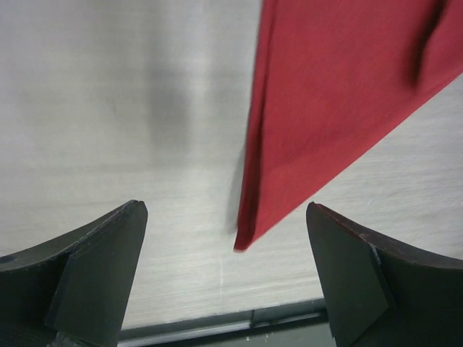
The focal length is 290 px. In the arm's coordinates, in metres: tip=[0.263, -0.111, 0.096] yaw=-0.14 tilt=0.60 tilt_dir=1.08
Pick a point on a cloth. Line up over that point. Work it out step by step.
Cloth: at (344, 69)
Where the gripper would land: (203, 166)
Offset right in the picture ≈ 0.111 m
Offset up in the picture ≈ 0.073 m
Picture right, in the arm's axes = (cos(yaw), sin(yaw)) = (cos(-0.14), sin(-0.14)) = (0.990, -0.140)
Picture up, in the arm's axes = (-sin(yaw), cos(yaw)) = (0.140, 0.990)
Move = offset right · picture right + offset up · picture up = 0.111 · (0.990, -0.140) + 0.073 · (0.140, 0.990) = (0.120, 0.057) m
Target = tip + move = (0.263, -0.111) + (0.120, 0.057) = (0.383, -0.054) m
Distance to move = √(0.120² + 0.057²) = 0.133 m
Lined up before the move (within 0.02 m)? 0.133 ≥ 0.02, so no
